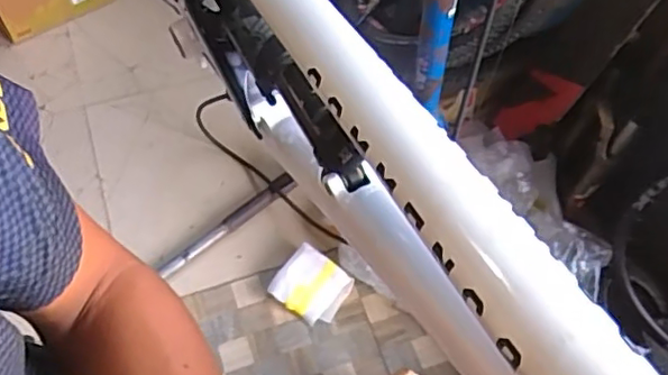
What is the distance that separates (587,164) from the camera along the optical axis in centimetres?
141.4

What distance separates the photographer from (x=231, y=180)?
5.354 feet

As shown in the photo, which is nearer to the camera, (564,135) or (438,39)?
(438,39)

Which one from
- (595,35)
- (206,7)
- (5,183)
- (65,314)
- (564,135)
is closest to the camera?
(5,183)

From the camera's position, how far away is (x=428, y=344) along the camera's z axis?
1416 mm

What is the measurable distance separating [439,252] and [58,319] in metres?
0.214

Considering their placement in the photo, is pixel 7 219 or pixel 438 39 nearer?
pixel 7 219

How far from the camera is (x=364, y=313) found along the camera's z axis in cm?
149.2

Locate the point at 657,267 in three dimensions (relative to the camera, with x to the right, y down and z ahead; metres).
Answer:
(0.626, 0.155, 1.286)

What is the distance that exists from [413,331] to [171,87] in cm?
91.4

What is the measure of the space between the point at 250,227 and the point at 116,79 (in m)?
0.610

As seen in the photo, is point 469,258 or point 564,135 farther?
point 564,135

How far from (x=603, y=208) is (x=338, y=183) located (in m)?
1.082

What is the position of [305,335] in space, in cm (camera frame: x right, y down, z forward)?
(-6.3, 32.9, 148.0)

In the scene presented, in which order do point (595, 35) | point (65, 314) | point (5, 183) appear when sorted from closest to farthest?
point (5, 183)
point (65, 314)
point (595, 35)

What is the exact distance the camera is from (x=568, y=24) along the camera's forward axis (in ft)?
4.079

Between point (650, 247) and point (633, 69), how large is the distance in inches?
13.38

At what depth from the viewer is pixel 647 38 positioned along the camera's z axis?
1.182 m

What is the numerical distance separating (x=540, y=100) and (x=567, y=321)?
121.5 centimetres

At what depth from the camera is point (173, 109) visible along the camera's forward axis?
1745 millimetres

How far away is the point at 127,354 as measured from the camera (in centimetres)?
36.1

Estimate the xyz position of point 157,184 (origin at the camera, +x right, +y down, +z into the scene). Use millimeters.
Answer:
(-440, -7, 1663)

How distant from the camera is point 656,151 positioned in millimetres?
1277
